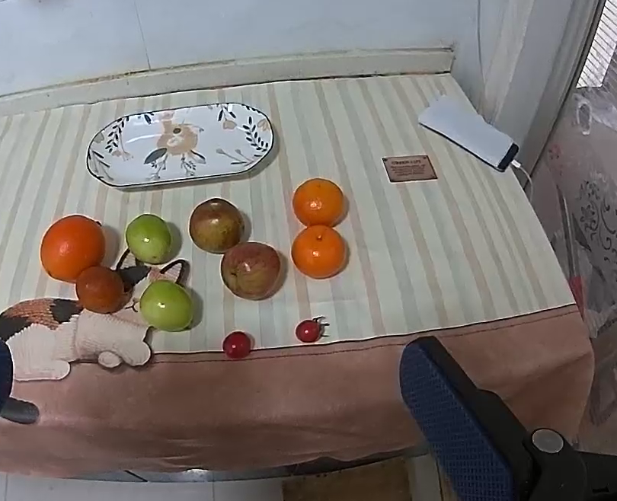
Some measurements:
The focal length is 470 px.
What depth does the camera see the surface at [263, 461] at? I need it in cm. 54.2 cm
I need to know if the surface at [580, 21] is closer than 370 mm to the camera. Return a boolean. False
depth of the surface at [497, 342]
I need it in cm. 52.7 cm
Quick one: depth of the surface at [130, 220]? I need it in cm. 60.1 cm
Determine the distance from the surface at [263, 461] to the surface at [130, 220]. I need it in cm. 36.2 cm
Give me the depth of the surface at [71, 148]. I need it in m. 0.676 m
